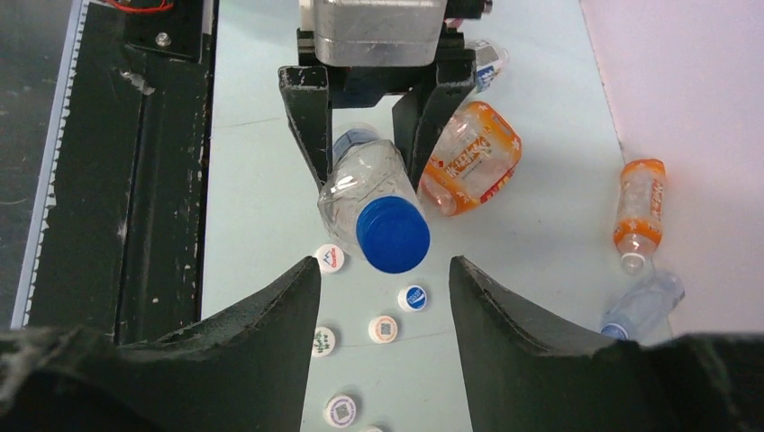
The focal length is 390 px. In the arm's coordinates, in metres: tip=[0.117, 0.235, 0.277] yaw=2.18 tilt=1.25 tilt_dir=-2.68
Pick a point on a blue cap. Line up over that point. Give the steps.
Blue cap: at (391, 227)
Where the gripper would land: (374, 267)
Offset right in the image ≈ 0.004 m
Offset up in the image ≈ 0.015 m
Image right, in the arm's axes = (cos(yaw), sin(yaw)) = (cos(2.18), sin(2.18)) = (-0.572, 0.820)
Image up, in the arm's axes = (-sin(yaw), cos(yaw)) = (-0.820, -0.572)
Move = offset right · image right + offset up · image up = 0.004 · (-0.572, 0.820) + 0.015 · (-0.820, -0.572) = (-0.015, -0.005) m
Goal = tip + move = (0.117, 0.235) + (-0.015, -0.005) = (0.102, 0.230) m
Length of the move = √((-0.015)² + (-0.005)²) = 0.016 m
Lined up to begin with (within 0.02 m)? 0.016 < 0.02, so yes
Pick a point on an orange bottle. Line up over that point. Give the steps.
Orange bottle: at (478, 148)
Where the gripper would land: (374, 267)
Offset right in the image ≈ 0.226 m
Offset up in the image ≈ 0.213 m
Image right, in the arm's axes = (cos(yaw), sin(yaw)) = (cos(2.18), sin(2.18)) = (-0.572, 0.820)
Image up, in the arm's axes = (-sin(yaw), cos(yaw)) = (-0.820, -0.572)
Move = offset right · image right + offset up · image up = 0.226 · (-0.572, 0.820) + 0.213 · (-0.820, -0.572) = (-0.304, 0.063) m
Goal = tip + move = (0.117, 0.235) + (-0.304, 0.063) = (-0.187, 0.298) m
Length of the move = √((-0.304)² + 0.063²) = 0.310 m
Lined up to begin with (within 0.02 m)? 0.310 ≥ 0.02, so no
